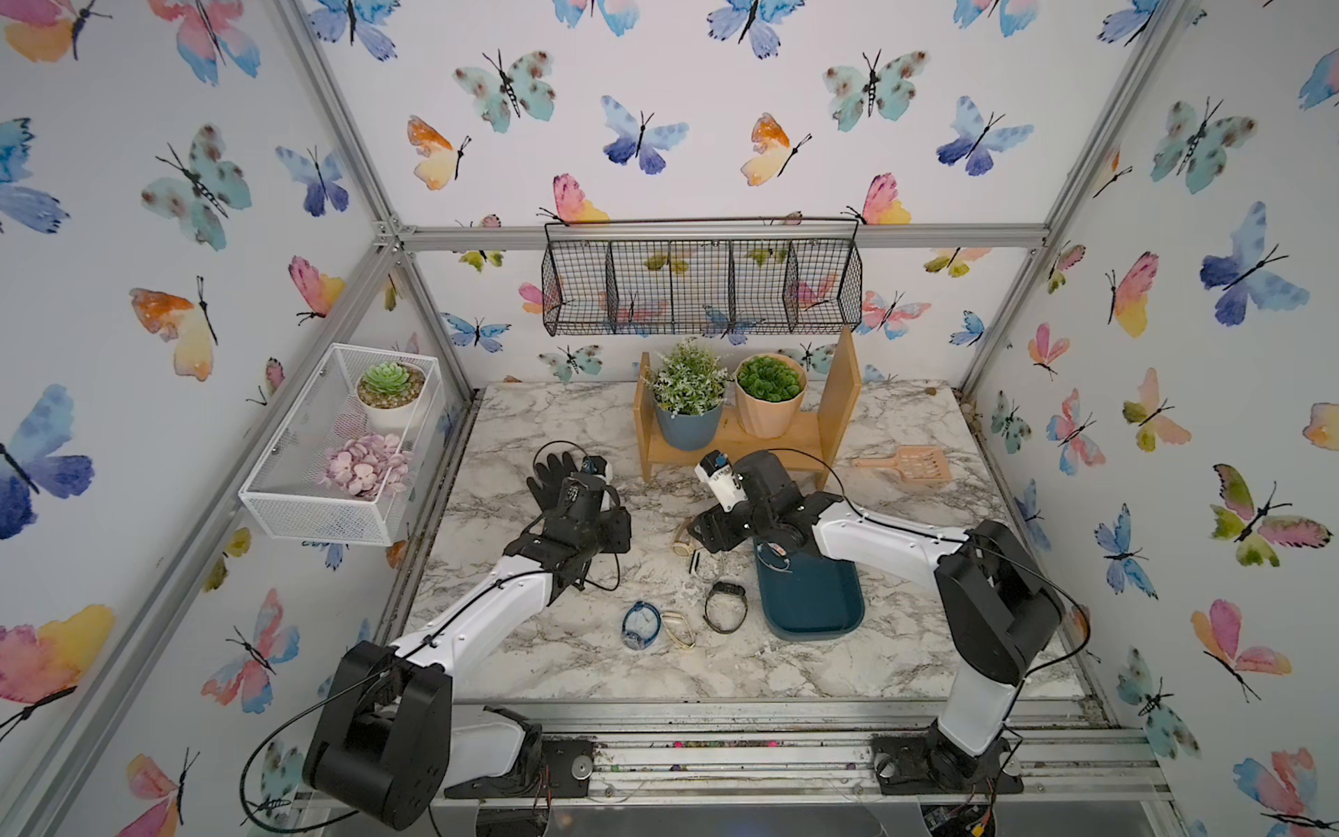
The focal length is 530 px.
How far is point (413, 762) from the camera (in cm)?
40.6
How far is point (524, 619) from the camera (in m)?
0.568
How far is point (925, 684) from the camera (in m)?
0.830
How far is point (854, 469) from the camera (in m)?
1.086
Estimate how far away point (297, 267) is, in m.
0.763
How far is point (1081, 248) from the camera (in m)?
0.902
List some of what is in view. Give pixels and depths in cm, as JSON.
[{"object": "blue round watch", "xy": [641, 621], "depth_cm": 89.0}, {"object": "black digital watch", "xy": [729, 586], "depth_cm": 87.4}, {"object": "pink pebbles pile", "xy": [369, 464], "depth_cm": 63.4}, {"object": "aluminium frame post", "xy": [397, 250], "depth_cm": 94.7}, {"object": "green leafy plant", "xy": [687, 382], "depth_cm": 90.6}, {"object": "green moss plant", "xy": [767, 378], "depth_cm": 98.1}]
